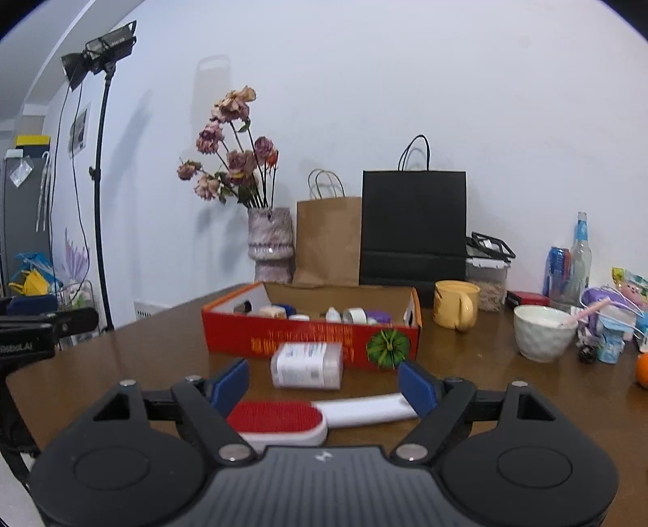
Input: What distance separates the desk at (x=486, y=377) from the camera? A rough figure will do. Use a full sentence.
Output: The distance from the camera to the desk at (x=486, y=377) is 36 centimeters.
Input: Pick the nearer of the surface at (x=270, y=120) and the red box at (x=284, y=339). Use a full sentence.
Output: Of the surface at (x=270, y=120) and the red box at (x=284, y=339), the one in front from the camera's view is the red box at (x=284, y=339).
Input: the depth at the surface at (x=188, y=89)? A rough figure will do. Use a full sentence.
Output: From the viewpoint of this photo, the surface at (x=188, y=89) is 93 centimeters away.
Input: How far does the camera sit from the surface at (x=116, y=163)? A rough figure will do. Use a full sentence.
Output: From where the picture was taken, the surface at (x=116, y=163) is about 120 centimeters away.
